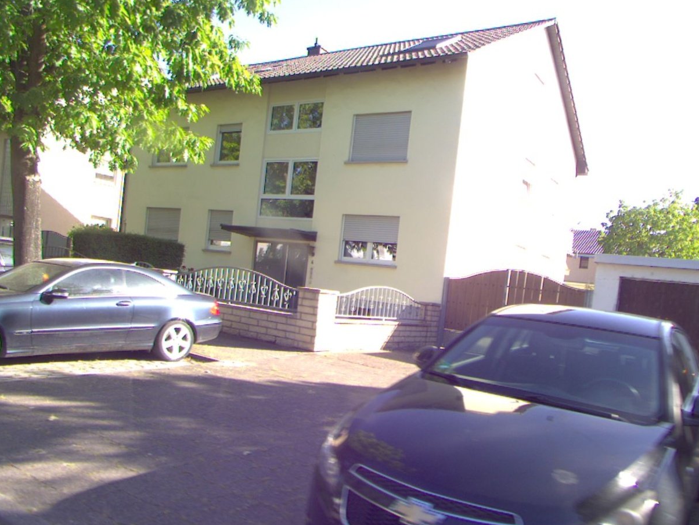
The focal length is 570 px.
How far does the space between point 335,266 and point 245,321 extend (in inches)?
211

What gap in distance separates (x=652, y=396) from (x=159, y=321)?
23.7ft

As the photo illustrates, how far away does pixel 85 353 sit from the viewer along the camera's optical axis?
835cm

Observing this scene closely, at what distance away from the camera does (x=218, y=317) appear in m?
9.87

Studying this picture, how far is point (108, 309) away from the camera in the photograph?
8.24 m

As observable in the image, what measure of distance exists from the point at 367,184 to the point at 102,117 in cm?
749

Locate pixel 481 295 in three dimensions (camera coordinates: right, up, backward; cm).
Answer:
(332, -78, -1409)

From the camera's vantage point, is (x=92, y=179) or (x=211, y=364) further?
(x=92, y=179)

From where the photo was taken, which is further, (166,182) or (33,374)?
(166,182)

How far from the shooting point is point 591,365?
4909 mm

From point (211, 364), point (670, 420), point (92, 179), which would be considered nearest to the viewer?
point (670, 420)

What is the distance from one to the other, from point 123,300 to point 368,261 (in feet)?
28.5

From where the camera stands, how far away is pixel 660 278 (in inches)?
457

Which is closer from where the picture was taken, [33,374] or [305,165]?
[33,374]

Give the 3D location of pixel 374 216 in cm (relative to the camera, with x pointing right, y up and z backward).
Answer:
(74, 123, -1626)

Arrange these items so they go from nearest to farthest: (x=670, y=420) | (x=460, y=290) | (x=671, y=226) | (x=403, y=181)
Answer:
1. (x=670, y=420)
2. (x=460, y=290)
3. (x=403, y=181)
4. (x=671, y=226)

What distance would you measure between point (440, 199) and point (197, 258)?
9.45 m

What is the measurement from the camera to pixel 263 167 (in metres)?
19.1

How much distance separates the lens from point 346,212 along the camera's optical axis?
1679 centimetres

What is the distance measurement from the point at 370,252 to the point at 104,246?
6.99 m

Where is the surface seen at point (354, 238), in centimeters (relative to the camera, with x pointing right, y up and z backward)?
(17, 67, -1666)

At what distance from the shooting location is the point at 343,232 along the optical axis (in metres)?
16.9

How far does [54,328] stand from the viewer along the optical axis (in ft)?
25.5
